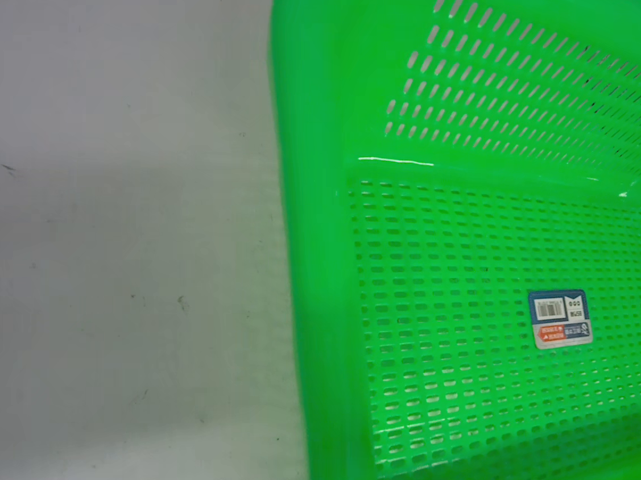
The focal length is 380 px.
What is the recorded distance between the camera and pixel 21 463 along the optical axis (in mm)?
140

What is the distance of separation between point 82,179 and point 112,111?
0.034 m

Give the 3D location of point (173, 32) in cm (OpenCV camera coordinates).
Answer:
(-7.2, -9.6, 20.9)

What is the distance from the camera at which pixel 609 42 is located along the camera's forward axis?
0.180 meters

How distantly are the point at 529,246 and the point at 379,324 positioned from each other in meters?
0.131

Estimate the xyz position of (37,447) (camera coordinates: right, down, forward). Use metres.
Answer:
(-0.103, 0.072, 0.142)

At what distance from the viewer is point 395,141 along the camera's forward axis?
219 mm

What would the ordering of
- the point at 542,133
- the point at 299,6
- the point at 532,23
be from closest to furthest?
the point at 299,6
the point at 532,23
the point at 542,133

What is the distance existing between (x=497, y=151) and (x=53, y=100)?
0.232 metres

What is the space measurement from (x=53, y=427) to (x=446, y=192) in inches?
8.74

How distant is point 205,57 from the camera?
21.2 cm

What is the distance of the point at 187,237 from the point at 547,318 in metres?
0.228

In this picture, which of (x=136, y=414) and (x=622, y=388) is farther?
(x=622, y=388)

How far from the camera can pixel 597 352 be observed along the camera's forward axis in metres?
0.252

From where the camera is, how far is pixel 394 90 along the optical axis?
191mm

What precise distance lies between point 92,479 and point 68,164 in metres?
0.119

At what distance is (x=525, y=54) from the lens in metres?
0.181

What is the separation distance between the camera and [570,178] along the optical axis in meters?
0.274

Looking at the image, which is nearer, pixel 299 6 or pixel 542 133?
pixel 299 6

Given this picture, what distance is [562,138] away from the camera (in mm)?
236

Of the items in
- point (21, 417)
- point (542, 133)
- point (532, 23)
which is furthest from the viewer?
point (542, 133)

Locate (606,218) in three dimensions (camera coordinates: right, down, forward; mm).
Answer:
(232, -16, 293)

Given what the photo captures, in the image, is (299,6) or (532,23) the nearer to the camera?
(299,6)
